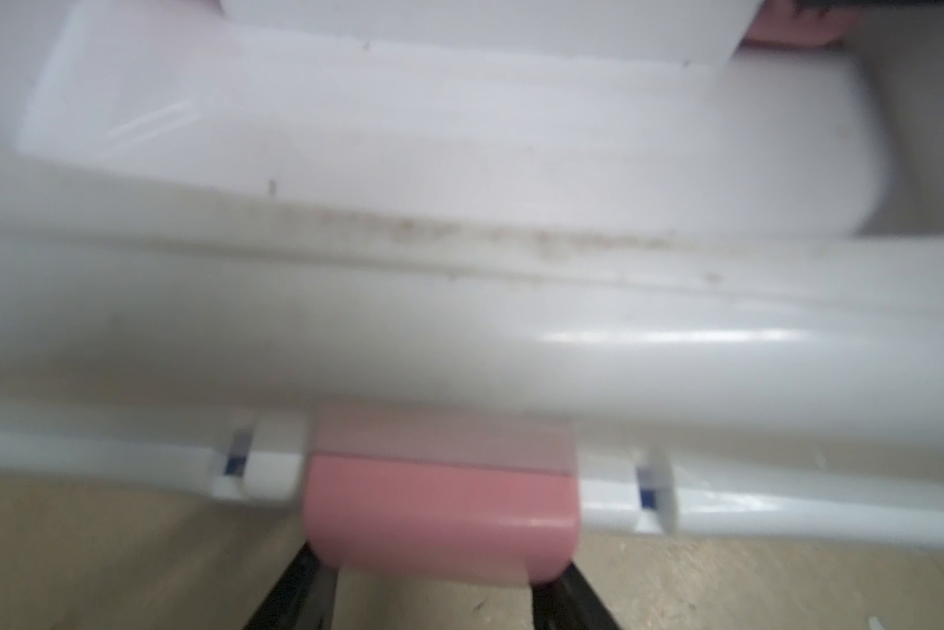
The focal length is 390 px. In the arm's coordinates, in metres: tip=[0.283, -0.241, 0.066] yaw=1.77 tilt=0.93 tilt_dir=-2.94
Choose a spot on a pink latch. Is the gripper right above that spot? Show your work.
Pink latch: pixel (440, 513)
Where the gripper would land: (427, 557)
Offset right in the image ≈ 0.001 m
Offset up in the image ≈ 0.007 m
Image right, in the arm's axes = (cos(yaw), sin(yaw)) = (cos(1.77), sin(1.77)) = (-0.198, 0.980)
Image up, in the arm's axes = (-sin(yaw), cos(yaw)) = (-0.980, -0.198)
Move = offset right × image right + offset up × image up = 0.001 × (-0.198, 0.980) + 0.007 × (-0.980, -0.198) = (-0.007, 0.000) m
Target = tip + move = (0.283, -0.241) + (-0.007, 0.000) = (0.276, -0.241) m
Length of the move = √((-0.007)² + 0.000²) = 0.007 m
Lined up (within 0.02 m)? 0.007 < 0.02, so yes
